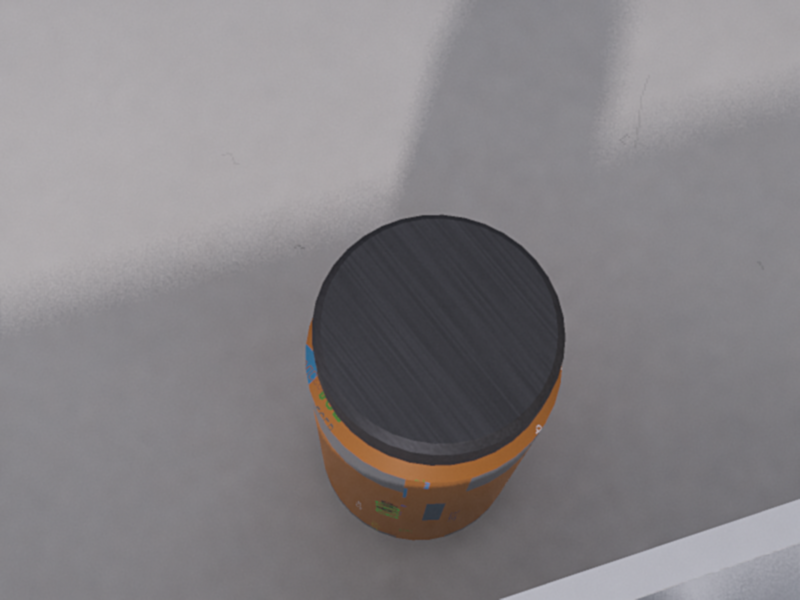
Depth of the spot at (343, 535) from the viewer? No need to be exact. 331 mm
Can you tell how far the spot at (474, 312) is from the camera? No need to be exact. 230 mm
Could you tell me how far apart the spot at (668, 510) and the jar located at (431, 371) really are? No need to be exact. 147 mm
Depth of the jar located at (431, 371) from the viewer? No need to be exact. 225 mm
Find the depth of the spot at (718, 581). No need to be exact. 326 mm
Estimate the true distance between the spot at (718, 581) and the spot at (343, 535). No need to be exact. 119 mm
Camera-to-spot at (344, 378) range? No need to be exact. 224 mm
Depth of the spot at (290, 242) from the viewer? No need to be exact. 367 mm
